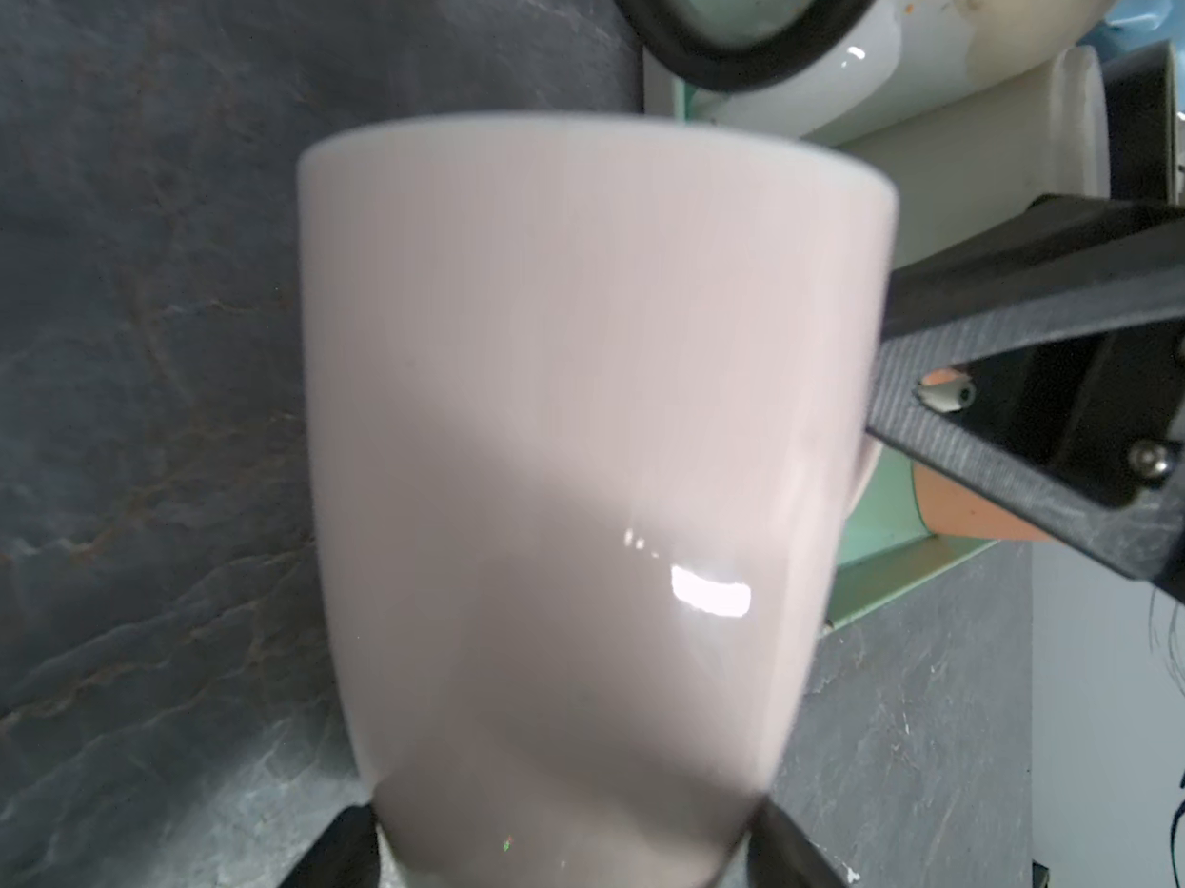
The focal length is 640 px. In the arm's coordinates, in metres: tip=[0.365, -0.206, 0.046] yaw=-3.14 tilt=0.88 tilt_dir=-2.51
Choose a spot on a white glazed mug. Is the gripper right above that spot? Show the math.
White glazed mug: pixel (596, 299)
Where the gripper would land: (555, 838)
Error right in the image ≈ -0.022 m (as if seen from straight overhead; perspective puts the point's pixel right of the landing spot)
Error up in the image ≈ 0.065 m
Image right, in the arm's axes = (cos(yaw), sin(yaw)) = (cos(-3.14), sin(-3.14)) = (-1.000, -0.002)
Image up, in the arm's axes = (-sin(yaw), cos(yaw)) = (0.002, -1.000)
Move = error right × image right + error up × image up = -0.022 × (-1.000, -0.002) + 0.065 × (0.002, -1.000) = (0.022, -0.065) m
Goal = tip + move = (0.365, -0.206) + (0.022, -0.065) = (0.387, -0.271) m
Length of the move = √(0.022² + (-0.065)²) = 0.069 m
Lined up (within 0.02 m)? 0.069 ≥ 0.02, so no
